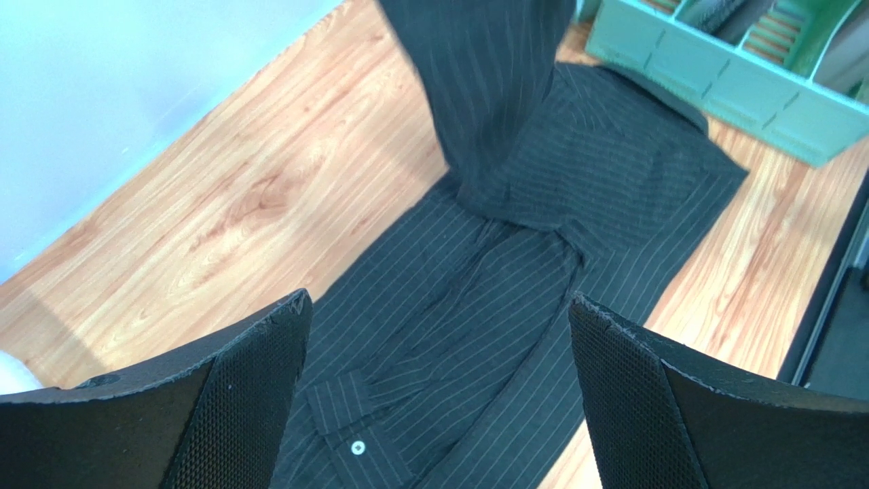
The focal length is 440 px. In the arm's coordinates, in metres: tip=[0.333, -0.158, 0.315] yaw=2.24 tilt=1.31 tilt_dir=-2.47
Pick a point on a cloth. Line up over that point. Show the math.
Cloth: at (578, 201)
Going straight down, the gripper lands at: (447, 399)
Error right in the picture ≈ 0.142 m
Error up in the picture ≈ 0.204 m
Picture right, in the arm's axes = (cos(yaw), sin(yaw)) = (cos(2.24), sin(2.24)) = (-0.620, 0.784)
Picture up, in the arm's axes = (-sin(yaw), cos(yaw)) = (-0.784, -0.620)
Move = error right · picture right + error up · picture up = 0.142 · (-0.620, 0.784) + 0.204 · (-0.784, -0.620) = (-0.248, -0.015) m
Target = tip + move = (0.333, -0.158) + (-0.248, -0.015) = (0.085, -0.173) m
Length of the move = √((-0.248)² + (-0.015)²) = 0.248 m
Lined up before the move (within 0.02 m)? 0.248 ≥ 0.02, so no
